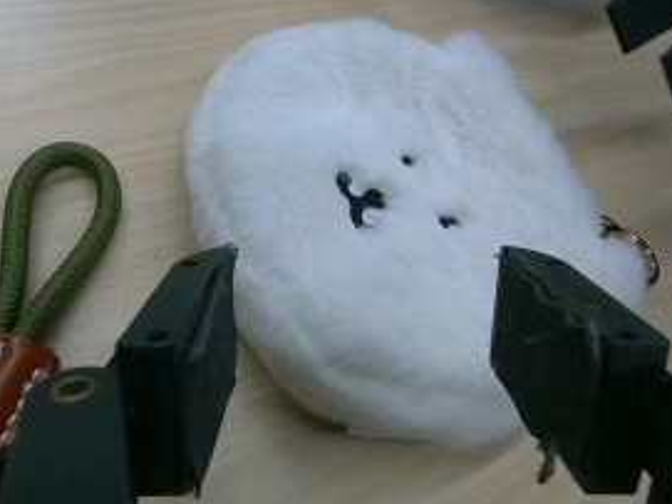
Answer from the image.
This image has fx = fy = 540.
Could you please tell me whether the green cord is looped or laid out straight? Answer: Looped
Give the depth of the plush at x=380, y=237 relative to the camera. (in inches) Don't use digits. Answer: six inches
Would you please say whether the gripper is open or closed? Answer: The gripper is open, with a clear gap between its two jaws.
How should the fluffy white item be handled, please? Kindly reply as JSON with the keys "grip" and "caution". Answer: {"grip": "close the jaws gently on opposite sides of the soft body", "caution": "avoid squeezing hard or snagging the fur and the metal ring"}
